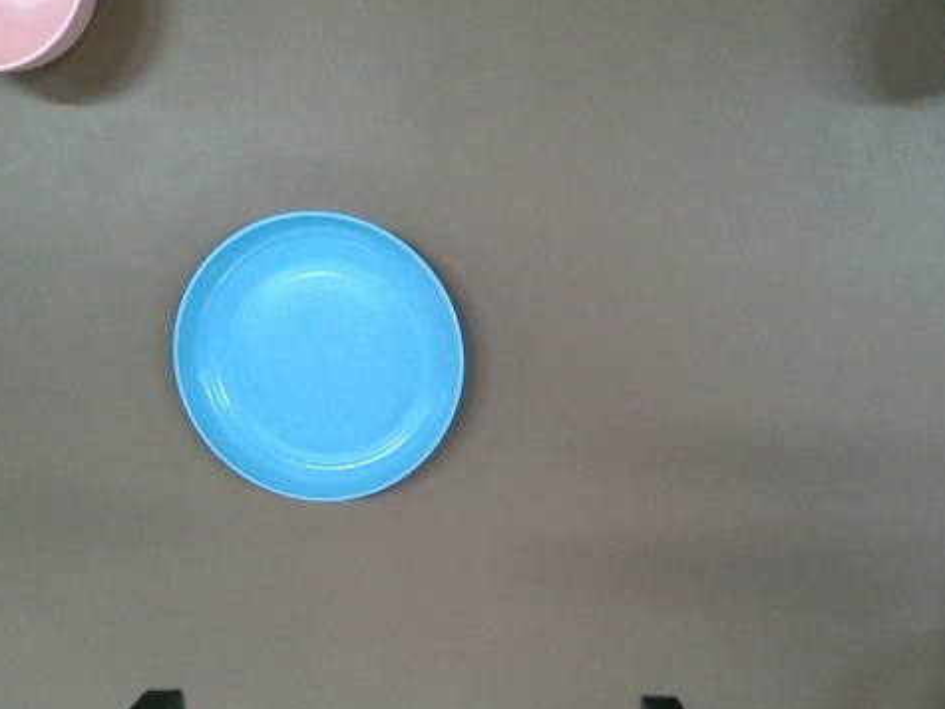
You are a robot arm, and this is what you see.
Operator: How far into the scene is the blue plate at pixel (317, 335), counting from the camera?
Robot: 21.2 in
Operator: Teleop here, how wide is the blue plate at pixel (317, 335) so I can set the jaws?
Robot: 7.8 in
